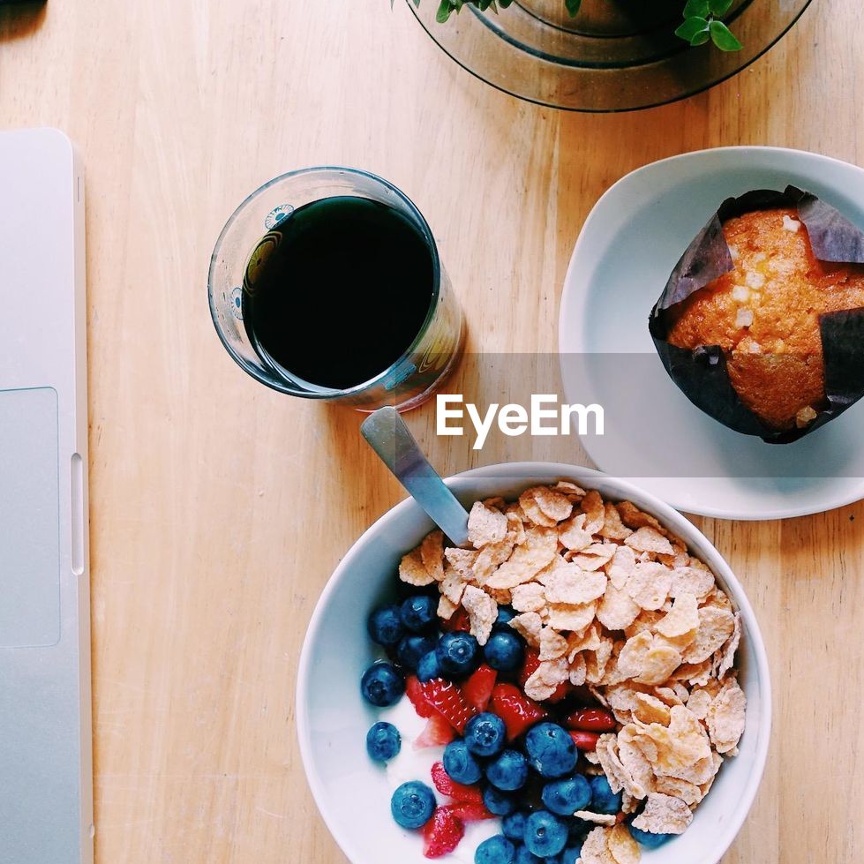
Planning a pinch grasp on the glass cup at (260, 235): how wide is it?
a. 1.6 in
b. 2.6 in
b
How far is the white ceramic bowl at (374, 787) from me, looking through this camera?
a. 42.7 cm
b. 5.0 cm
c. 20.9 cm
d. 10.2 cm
a
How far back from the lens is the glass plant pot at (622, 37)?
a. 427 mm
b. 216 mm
a
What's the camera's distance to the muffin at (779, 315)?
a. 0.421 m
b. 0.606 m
a
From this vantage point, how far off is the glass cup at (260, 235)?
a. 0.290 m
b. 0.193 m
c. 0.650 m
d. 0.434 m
d
